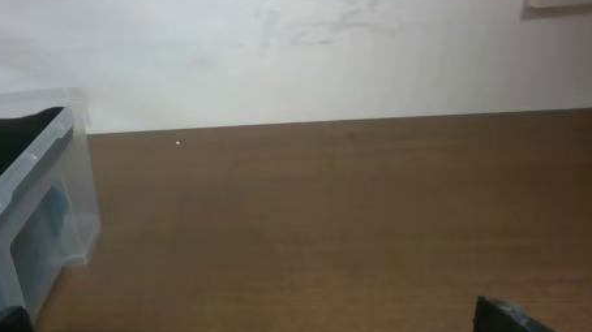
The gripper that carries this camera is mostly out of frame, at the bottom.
Looking at the image, how far left or right of the fingertips is the container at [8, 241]? Use cm. Answer in a sentence.
=> It comes to 13 cm left.
Teleop check — nudging the hand 7 cm forward, would it still be short of the container? Reply YES or NO.
=> YES
